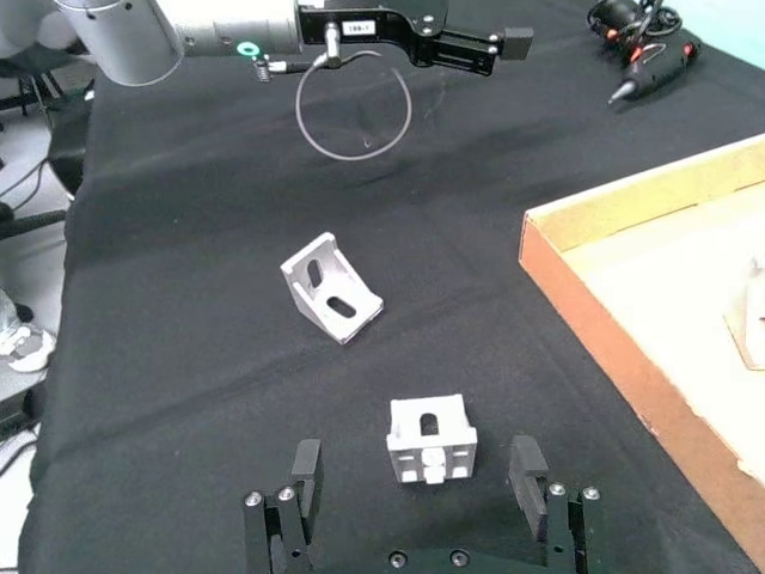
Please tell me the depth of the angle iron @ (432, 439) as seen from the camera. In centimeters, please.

around 18.3 centimeters

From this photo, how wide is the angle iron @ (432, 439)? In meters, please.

around 0.035 meters

